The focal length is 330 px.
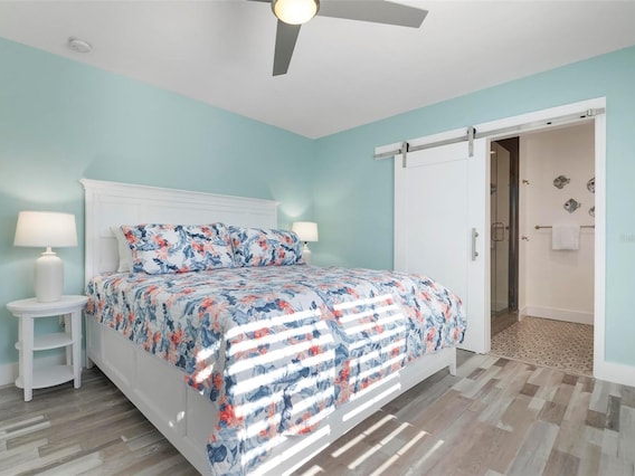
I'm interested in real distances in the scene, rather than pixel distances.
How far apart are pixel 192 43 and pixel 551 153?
4458mm

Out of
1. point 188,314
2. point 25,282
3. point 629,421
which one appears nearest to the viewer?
point 188,314

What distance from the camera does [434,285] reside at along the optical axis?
2.39 m

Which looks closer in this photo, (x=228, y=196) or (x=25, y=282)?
(x=25, y=282)

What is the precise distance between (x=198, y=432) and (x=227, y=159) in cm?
294

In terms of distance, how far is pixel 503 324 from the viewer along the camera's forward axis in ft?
13.4

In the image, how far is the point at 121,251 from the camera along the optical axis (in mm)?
2647

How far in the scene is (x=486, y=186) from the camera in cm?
313

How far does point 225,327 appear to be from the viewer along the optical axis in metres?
1.19

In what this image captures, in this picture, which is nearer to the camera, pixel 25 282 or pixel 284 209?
pixel 25 282

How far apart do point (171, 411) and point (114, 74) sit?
280 centimetres

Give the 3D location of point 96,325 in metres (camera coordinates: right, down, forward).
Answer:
(-1.66, 0.66, 2.40)

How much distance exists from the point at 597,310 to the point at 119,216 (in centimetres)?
394

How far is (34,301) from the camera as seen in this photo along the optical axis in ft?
7.09

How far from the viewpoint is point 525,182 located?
4591 millimetres

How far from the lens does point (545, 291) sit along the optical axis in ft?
14.8

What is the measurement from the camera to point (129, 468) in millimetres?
1448

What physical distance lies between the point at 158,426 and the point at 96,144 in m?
2.32

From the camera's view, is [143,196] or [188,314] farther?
[143,196]

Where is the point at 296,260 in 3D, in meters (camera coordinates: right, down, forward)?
(-0.22, 0.24, 3.38)

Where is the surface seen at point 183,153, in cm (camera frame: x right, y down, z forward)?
(-137, -86, 329)

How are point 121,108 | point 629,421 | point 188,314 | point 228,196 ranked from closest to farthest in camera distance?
point 188,314 → point 629,421 → point 121,108 → point 228,196

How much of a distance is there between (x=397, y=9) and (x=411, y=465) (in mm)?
2241
